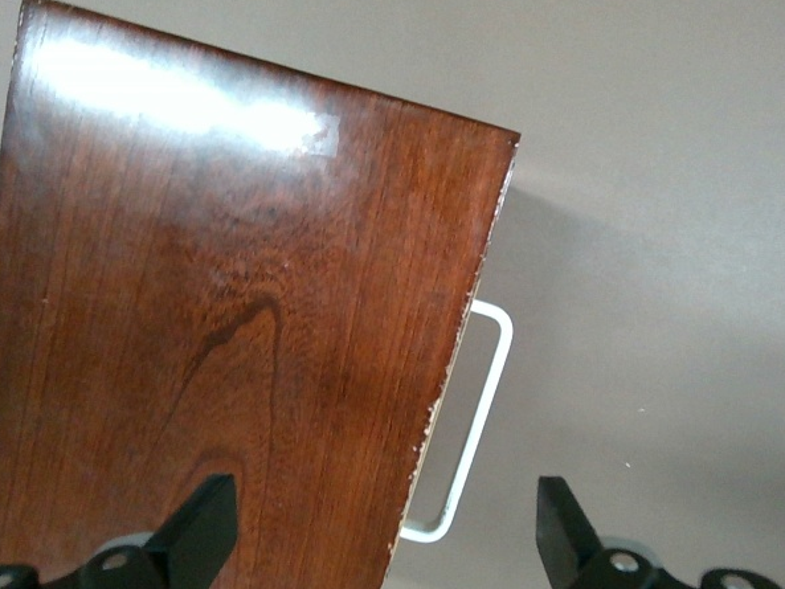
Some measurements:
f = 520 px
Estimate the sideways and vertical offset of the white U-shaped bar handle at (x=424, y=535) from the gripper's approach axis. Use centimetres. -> 1.4 centimetres right; 10.3 centimetres down
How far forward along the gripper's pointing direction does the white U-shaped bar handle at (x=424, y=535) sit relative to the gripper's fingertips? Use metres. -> About 0.166 metres
